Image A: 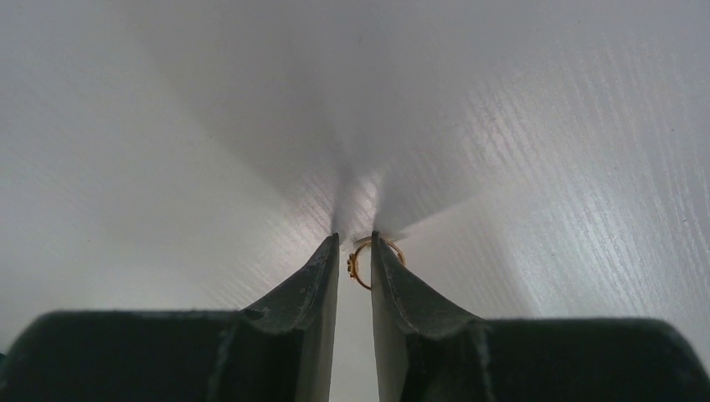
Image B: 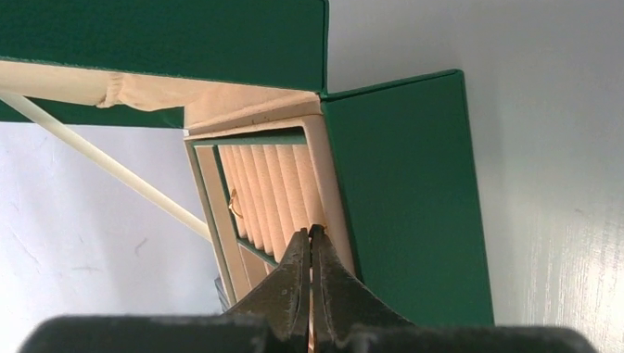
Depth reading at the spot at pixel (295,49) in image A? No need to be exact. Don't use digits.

Four inches.

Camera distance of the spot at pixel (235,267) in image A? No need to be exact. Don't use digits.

Seven inches.

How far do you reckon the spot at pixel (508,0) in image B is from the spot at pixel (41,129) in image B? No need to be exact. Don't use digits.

Twenty-seven inches.

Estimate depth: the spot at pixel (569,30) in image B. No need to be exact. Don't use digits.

Four inches.

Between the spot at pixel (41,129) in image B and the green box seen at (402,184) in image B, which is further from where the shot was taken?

The spot at pixel (41,129) in image B.

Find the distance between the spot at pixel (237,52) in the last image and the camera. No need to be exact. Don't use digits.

Four inches.

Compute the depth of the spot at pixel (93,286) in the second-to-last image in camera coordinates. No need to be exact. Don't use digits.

Seven inches.

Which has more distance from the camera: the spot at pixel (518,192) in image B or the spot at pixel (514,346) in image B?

The spot at pixel (518,192) in image B.

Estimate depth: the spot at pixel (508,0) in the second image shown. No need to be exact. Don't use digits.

Five inches.

